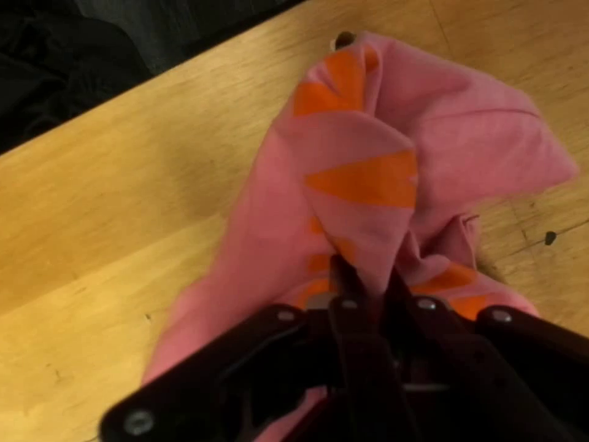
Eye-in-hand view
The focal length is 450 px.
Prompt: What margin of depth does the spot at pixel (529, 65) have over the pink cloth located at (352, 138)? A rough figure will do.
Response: About 2in.

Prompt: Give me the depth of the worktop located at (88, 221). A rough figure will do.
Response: Around 8in.

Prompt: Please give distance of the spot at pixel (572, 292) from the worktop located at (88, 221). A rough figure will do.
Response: That's roughly 9in.

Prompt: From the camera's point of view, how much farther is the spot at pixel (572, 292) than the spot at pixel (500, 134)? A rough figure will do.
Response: My estimate is 2in.

